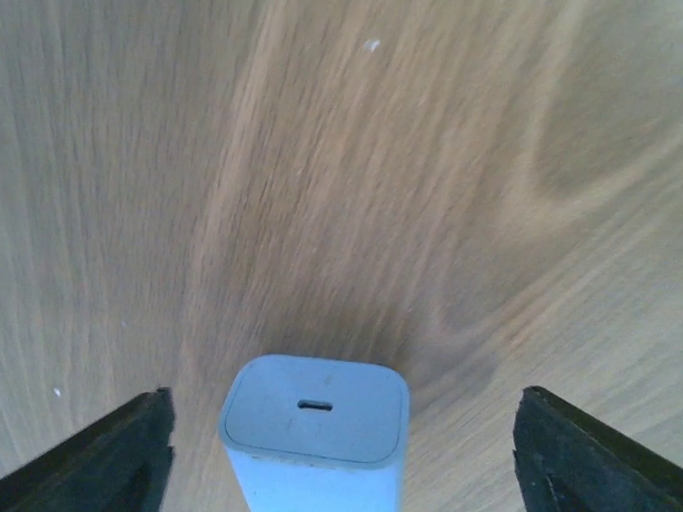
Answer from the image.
Range to point (76, 240)? Give it in cm. Reply in plain English.
Its depth is about 10.4 centimetres.

Point (555, 102) is how far from the camera? Give it in cm. Reply in plain English.
It's about 6.8 centimetres away.

Please verify whether the lens is less than 5 centimetres from point (121, 65).
No

How far back from the lens is point (421, 350)? Give it in cm. Reply in plain English.
Close to 10.5 centimetres.

Work out how far point (16, 66) is from the camera's viewpoint. Give it in cm. Reply in plain English.
About 8.0 centimetres from the camera.

Tell me how far into the scene point (352, 233) sits, measured from the camera. Give it in cm. Reply in plain English.
Estimated at 8.9 centimetres.

distance camera point (590, 316)
Give it in cm. Reply in plain English.
9.1 centimetres from the camera.

